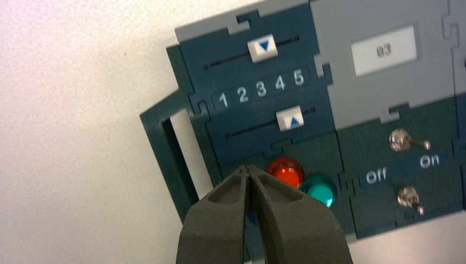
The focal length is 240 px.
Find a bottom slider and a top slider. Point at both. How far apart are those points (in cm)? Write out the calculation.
Bottom slider: pixel (290, 117), depth ≈ 18.2 cm
Top slider: pixel (262, 48), depth ≈ 16.3 cm
Difference across the image ≈ 5.2 cm
Depth difference = 18.2 − 16.3 = 1.9 cm
Distance = √(difference across the image² + depth difference²) = √(5.2² + 1.9²) = 5.5 cm
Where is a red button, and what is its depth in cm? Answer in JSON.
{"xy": [284, 171], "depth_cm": 19.2}
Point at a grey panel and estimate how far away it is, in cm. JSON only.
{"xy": [384, 52], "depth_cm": 18.2}
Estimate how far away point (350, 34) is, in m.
0.178
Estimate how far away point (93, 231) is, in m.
0.307
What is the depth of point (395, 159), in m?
0.201
